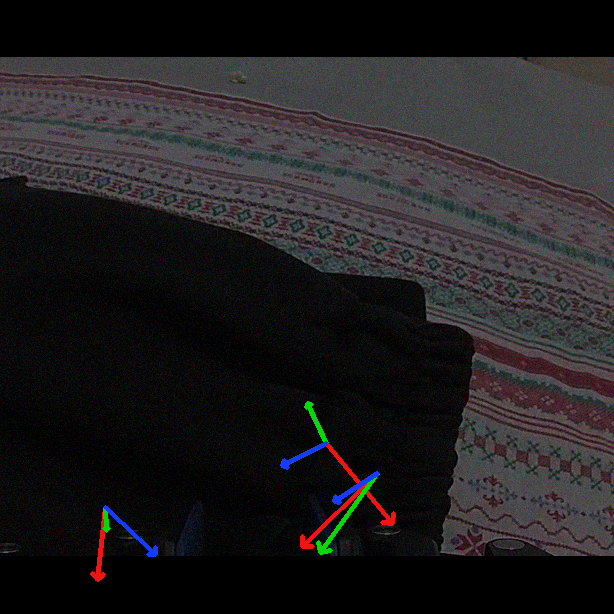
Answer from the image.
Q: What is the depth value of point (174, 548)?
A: Approx. 9 cm.
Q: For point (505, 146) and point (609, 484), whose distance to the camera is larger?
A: Point (505, 146).
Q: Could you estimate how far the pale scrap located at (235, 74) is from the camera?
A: Approx. 62 cm.
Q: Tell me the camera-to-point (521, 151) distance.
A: Approx. 57 cm.
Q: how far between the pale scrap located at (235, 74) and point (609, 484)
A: Approx. 57 cm.
